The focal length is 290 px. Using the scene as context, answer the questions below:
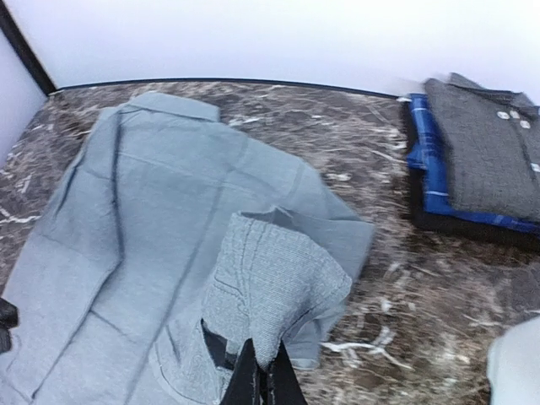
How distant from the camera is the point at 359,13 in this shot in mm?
339

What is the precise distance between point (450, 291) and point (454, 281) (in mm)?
13

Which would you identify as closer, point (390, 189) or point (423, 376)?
point (423, 376)

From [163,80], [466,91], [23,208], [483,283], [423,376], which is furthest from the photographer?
[163,80]

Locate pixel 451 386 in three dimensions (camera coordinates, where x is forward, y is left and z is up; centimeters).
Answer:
(22.1, -20.3, -19.6)

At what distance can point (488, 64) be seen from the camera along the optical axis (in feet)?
1.092

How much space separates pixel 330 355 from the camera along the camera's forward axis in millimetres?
256

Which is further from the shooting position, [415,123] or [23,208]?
[23,208]

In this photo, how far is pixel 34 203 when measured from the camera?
0.374m

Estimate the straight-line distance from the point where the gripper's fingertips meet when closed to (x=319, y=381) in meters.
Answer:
0.203

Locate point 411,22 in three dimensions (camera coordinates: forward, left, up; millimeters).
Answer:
(326, -217, 264)

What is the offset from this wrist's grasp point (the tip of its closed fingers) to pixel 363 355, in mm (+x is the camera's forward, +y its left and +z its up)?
(159, -101, -102)

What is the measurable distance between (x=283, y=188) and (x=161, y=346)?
8.95 inches

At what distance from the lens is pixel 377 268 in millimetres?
295

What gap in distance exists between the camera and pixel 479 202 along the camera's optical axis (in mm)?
238

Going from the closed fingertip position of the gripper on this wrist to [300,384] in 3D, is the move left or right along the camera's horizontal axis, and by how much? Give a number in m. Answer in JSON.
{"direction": "right", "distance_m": 0.037}

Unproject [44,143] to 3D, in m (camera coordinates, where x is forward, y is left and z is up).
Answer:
(0.440, 0.421, 0.114)

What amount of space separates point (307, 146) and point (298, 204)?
0.096 meters

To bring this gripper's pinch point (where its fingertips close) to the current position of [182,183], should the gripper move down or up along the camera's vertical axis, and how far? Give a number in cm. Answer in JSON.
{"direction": "up", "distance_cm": 7.6}

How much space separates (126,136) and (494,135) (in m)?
0.496

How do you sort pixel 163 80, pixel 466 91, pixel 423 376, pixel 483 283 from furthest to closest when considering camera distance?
pixel 163 80, pixel 466 91, pixel 483 283, pixel 423 376

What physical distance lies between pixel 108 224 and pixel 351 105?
0.383 meters

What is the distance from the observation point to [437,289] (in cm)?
27.6

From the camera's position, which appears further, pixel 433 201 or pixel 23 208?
pixel 23 208

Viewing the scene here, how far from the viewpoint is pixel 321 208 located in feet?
1.085

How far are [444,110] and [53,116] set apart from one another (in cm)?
68.7

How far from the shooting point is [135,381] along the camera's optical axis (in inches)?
9.67
